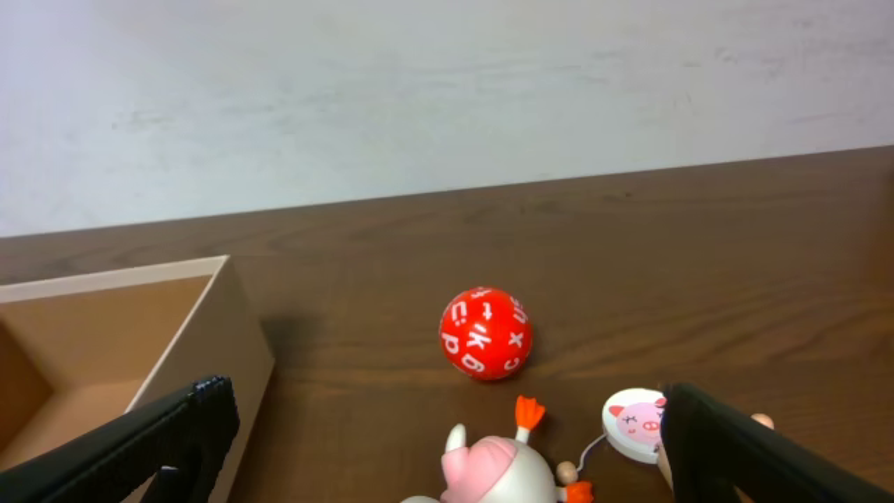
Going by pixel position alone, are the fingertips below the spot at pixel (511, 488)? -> No.
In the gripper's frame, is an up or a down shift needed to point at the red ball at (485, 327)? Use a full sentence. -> For pointing at the red ball at (485, 327), the required vertical shift in gripper coordinates is down.
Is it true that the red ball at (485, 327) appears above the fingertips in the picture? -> Yes.
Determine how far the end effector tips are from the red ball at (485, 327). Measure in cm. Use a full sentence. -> Measured from the fingertips, the red ball at (485, 327) is 19.1 centimeters away.
